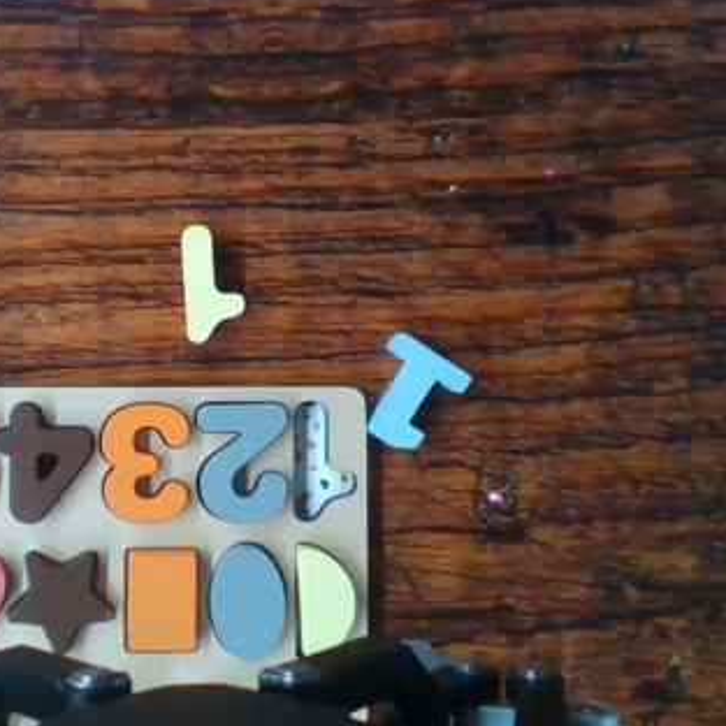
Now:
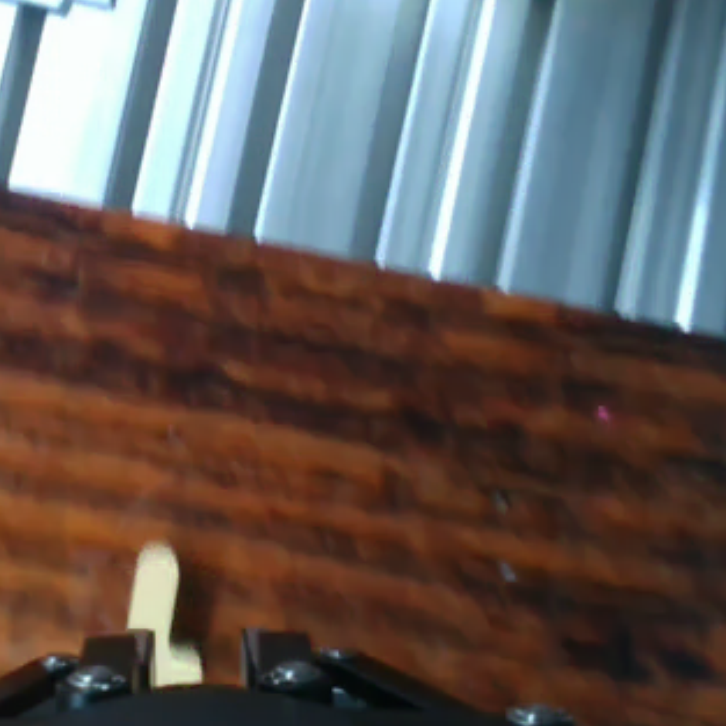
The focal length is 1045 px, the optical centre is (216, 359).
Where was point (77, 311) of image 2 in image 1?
[91, 73]
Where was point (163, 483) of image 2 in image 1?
[185, 184]
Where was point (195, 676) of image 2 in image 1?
[242, 308]
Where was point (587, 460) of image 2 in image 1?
[496, 93]
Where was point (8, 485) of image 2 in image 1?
[71, 212]
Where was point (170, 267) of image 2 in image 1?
[153, 23]
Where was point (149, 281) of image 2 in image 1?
[138, 36]
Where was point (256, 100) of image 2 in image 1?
out of view
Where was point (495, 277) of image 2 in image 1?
out of view
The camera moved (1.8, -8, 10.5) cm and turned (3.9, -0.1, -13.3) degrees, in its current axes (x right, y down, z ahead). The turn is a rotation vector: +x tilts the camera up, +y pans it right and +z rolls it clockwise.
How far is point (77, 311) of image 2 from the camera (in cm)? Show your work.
Same point in image 1: (91, 73)
Lens distortion: small
Without the rotation = (91, 73) rotated by (-3.9, 0.1, 13.3) degrees = (155, 127)
Disparity in y = 127 − 311 = -184 px
Pixels from centre = 127 − 359 = -232 px
Depth = (focal length × move down − pixels from centre × move ahead) ÷ disparity = (1045 × (-8) − (-232) × 10.5) ÷ (-184) = (-8360 − (-2436)) ÷ (-184) = -5924 ÷ (-184) = 32.2 cm
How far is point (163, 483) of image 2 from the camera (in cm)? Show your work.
Same point in image 1: (185, 184)
Lens distortion: small
Without the rotation = (185, 184) rotated by (-3.9, 0.1, 13.3) degrees = (220, 254)
Disparity in y = 254 − 483 = -229 px
Pixels from centre = 254 − 359 = -105 px
Depth = (focal length × move down − pixels from centre × move ahead) ÷ disparity = (1045 × (-8) − (-105) × 10.5) ÷ (-229) = (-8360 − (-1102.5)) ÷ (-229) = -7257.5 ÷ (-229) = 31.7 cm
